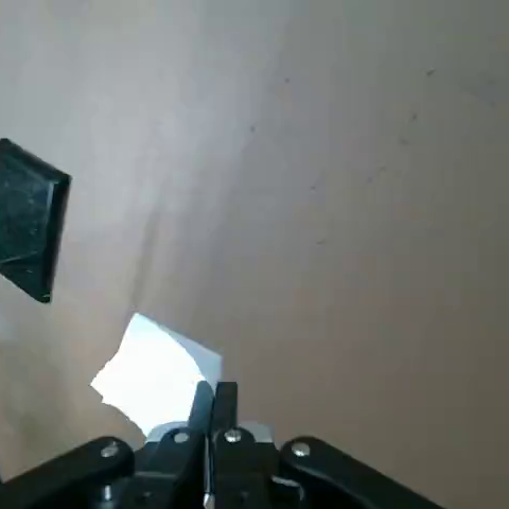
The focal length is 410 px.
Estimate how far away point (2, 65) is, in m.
0.544
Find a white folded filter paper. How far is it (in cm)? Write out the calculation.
Position in the image: (156, 372)
Edges: (131, 420), (183, 336)
Span in the image = √((183 − 131)² + (420 − 336)²) = 99 px
Actual span ≈ 4.2 cm
Depth = focal length × actual span ÷ span in the image = 410 × 4.2 ÷ 99 = 17.4 cm
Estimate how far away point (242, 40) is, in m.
0.390
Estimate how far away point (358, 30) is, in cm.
34.4
